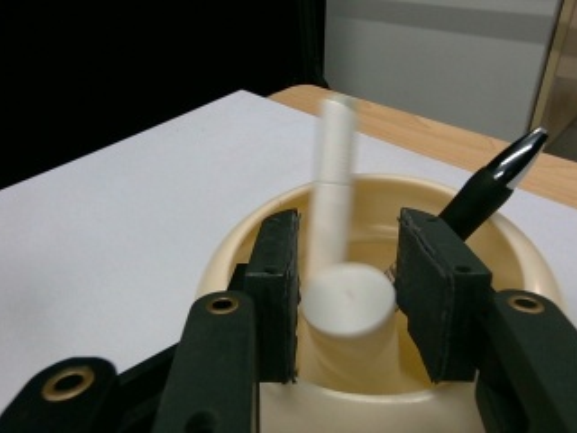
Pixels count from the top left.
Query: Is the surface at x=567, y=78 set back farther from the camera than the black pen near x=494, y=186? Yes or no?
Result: yes
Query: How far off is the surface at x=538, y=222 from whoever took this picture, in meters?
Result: Depth: 0.243 meters.
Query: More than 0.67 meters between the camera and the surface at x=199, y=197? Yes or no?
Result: no
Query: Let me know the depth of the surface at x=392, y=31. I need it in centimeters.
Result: Depth: 138.8 centimeters.
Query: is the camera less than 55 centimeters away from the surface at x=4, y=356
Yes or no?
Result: yes
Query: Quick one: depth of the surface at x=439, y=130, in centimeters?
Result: 39.4 centimeters, roughly.
